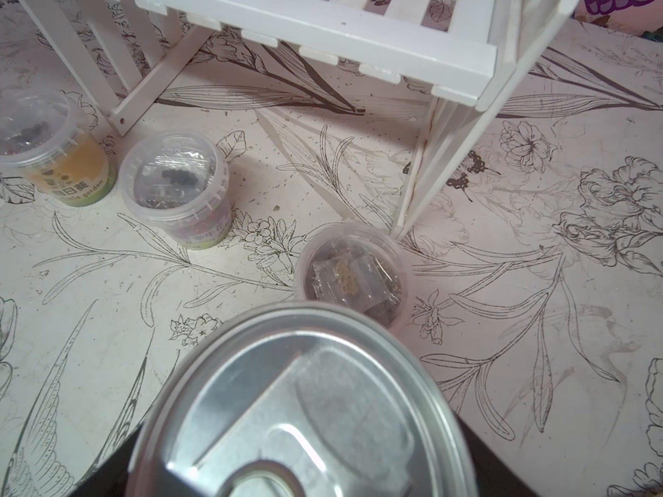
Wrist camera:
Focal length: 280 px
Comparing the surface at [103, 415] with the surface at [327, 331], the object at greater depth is the surface at [103, 415].
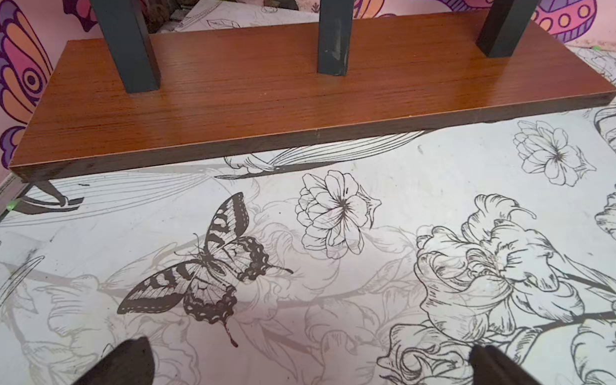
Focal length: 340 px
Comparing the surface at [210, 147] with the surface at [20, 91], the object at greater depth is the surface at [20, 91].
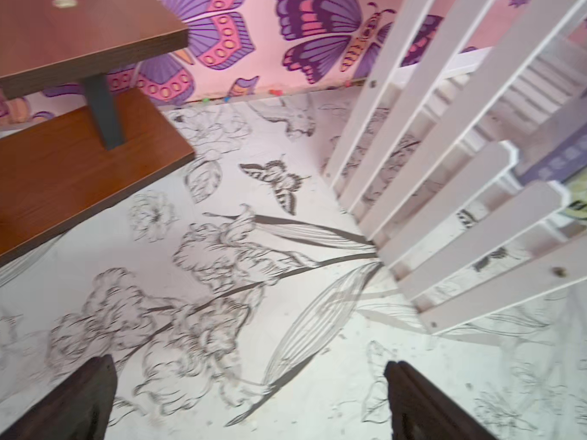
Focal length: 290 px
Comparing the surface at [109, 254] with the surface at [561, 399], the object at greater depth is the surface at [561, 399].
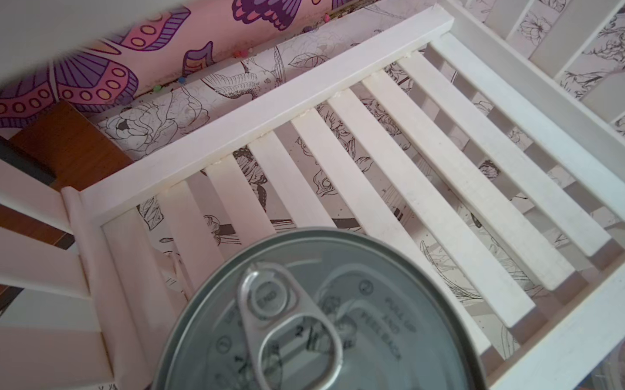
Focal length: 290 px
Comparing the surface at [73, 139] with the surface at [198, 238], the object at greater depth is the surface at [73, 139].
